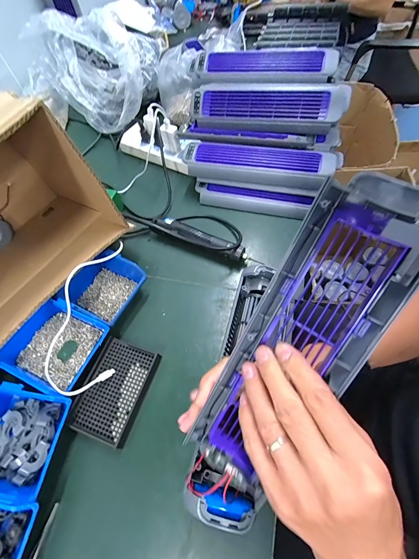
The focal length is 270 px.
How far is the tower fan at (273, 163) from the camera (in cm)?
53.8
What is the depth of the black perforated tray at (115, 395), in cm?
39.8
